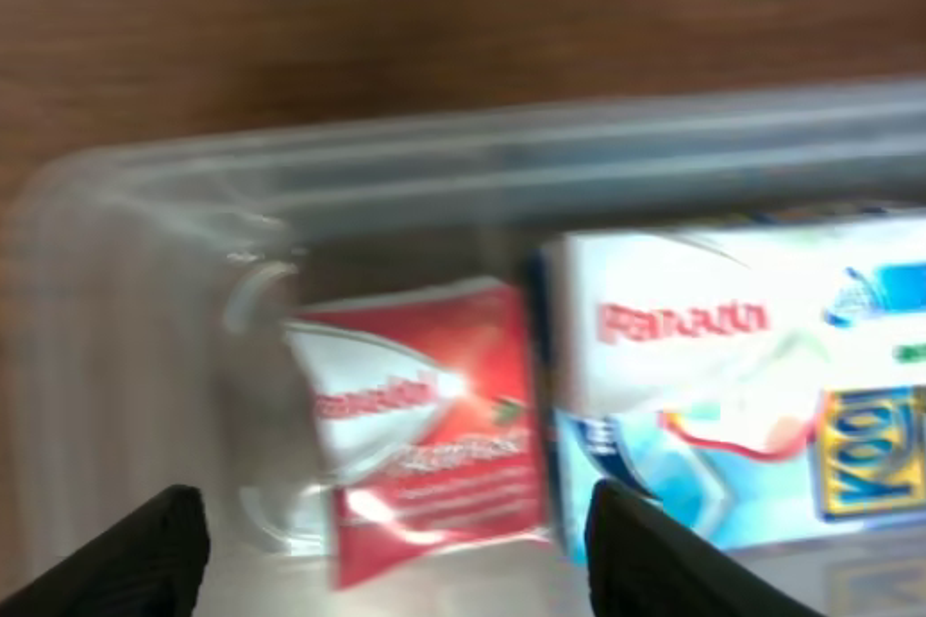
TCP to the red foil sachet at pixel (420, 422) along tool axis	6.5 cm
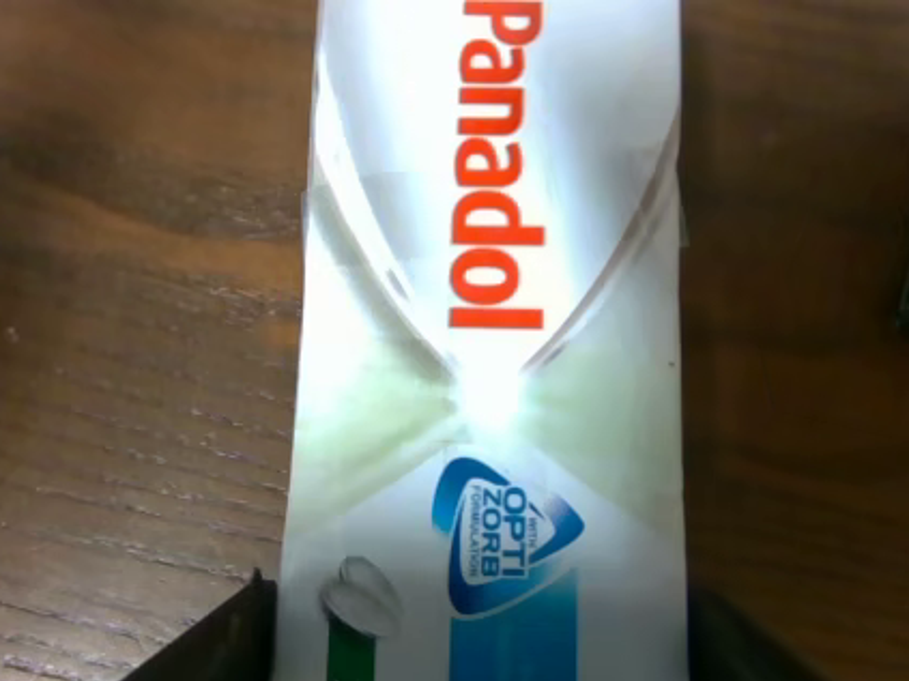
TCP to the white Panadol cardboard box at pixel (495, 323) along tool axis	0.9 cm
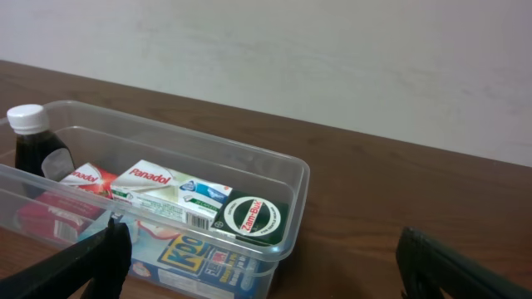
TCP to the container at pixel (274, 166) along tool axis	18.6 cm
